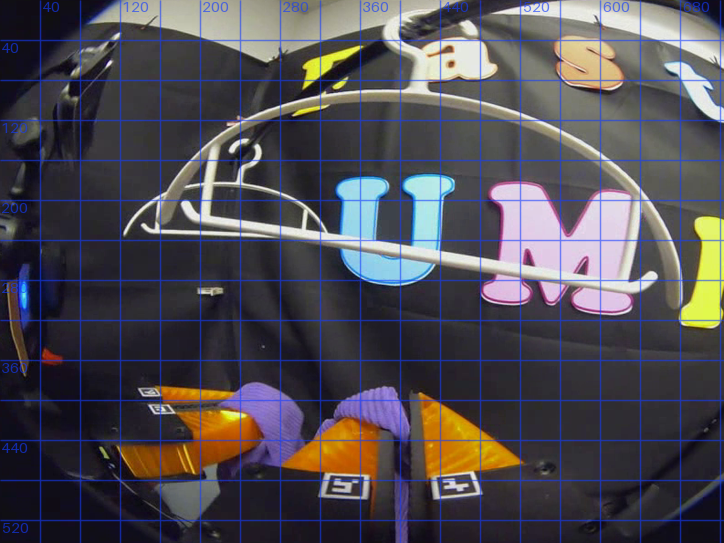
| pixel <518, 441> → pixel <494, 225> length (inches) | 23.0 |
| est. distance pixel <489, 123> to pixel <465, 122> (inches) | 2.4 |
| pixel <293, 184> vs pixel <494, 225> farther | pixel <293, 184> |
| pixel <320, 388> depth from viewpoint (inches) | 33.4 |
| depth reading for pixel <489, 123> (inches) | 21.9 |
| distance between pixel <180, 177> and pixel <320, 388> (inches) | 32.6 |
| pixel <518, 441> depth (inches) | 20.1 |
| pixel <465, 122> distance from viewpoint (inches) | 23.1 |
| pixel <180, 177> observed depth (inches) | 7.1 |
